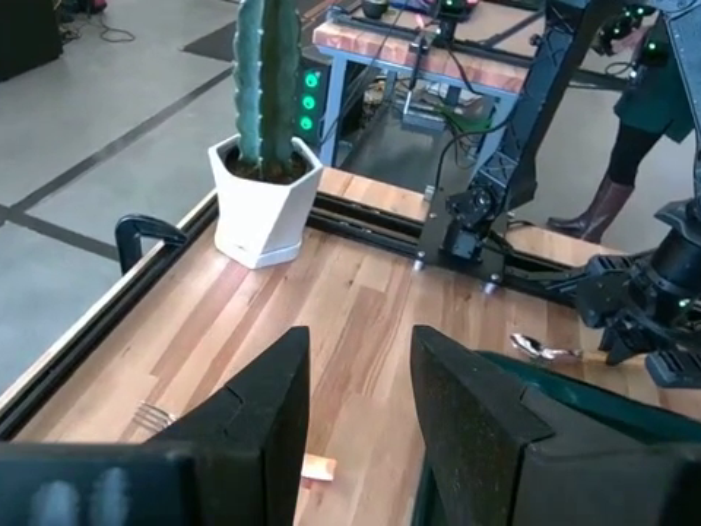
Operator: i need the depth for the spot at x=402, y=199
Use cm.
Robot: 82.9cm
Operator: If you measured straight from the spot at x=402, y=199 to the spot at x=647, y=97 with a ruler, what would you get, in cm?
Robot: 125.7cm
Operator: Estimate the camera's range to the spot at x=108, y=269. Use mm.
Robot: 1778mm
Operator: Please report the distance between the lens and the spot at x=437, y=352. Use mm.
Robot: 91mm
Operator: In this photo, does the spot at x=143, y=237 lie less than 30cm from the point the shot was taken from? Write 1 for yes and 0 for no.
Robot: 0
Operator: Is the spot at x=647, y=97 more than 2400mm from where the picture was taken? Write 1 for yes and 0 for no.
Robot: 0
